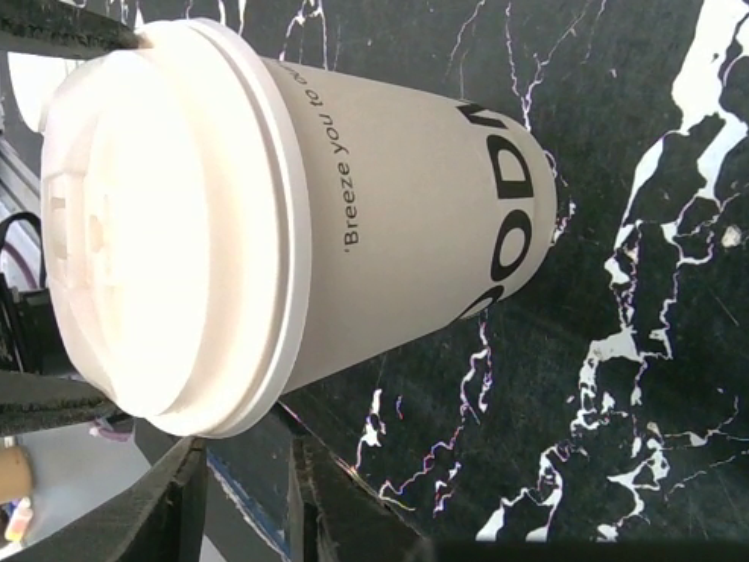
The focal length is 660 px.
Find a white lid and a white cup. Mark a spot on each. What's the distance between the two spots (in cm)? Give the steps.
White lid: pixel (175, 189), depth ≈ 12.0 cm
White cup: pixel (301, 211), depth ≈ 11.5 cm
Gap in the image plane ≈ 2.3 cm
Depth gap = 12.0 - 11.5 = 0.5 cm
Distance = sqrt(gap in the image plane^2 + depth gap^2) = sqrt(2.3^2 + 0.5^2) = 2.4 cm
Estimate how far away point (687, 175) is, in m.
0.16
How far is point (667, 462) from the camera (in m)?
0.18
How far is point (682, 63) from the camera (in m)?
0.15
